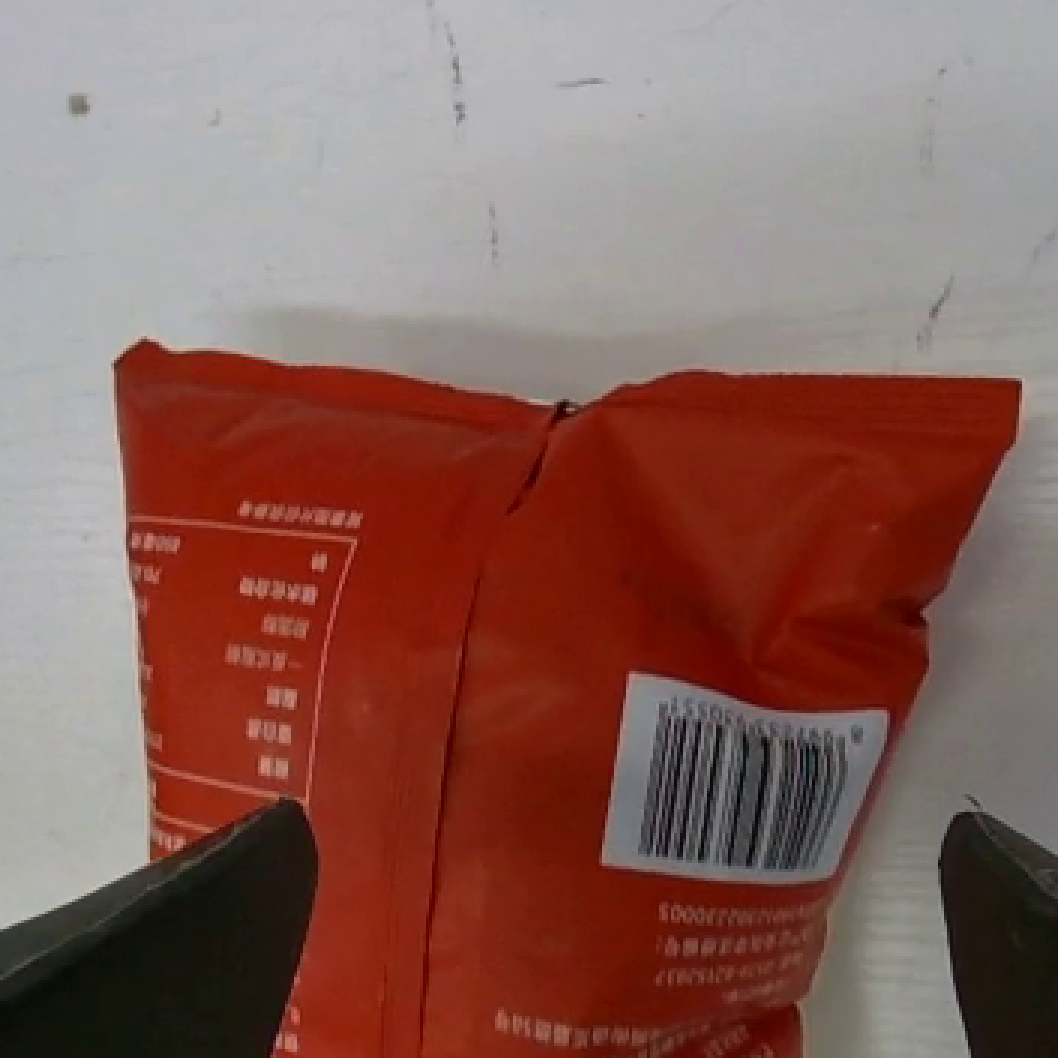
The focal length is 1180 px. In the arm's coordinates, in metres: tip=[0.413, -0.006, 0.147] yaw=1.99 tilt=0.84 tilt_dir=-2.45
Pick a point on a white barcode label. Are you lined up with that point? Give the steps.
White barcode label: at (747, 780)
Where the gripper would land if lowered straight down: (726, 780)
Gap right in the picture ≈ 0.003 m
Gap up in the picture ≈ 0.000 m
Picture right, in the arm's axes = (cos(yaw), sin(yaw)) = (cos(1.99), sin(1.99)) = (-0.407, 0.913)
Picture up, in the arm's axes = (-sin(yaw), cos(yaw)) = (-0.913, -0.407)
Move = gap right * picture right + gap up * picture up = 0.003 * (-0.407, 0.913) + 0.000 * (-0.913, -0.407) = (-0.001, 0.003) m
Target = tip + move = (0.413, -0.006) + (-0.001, 0.003) = (0.412, -0.003) m
Distance to move = sqrt((-0.001)^2 + 0.003^2) = 0.003 m
Lined up (within 0.02 m)? 0.003 < 0.02, so yes
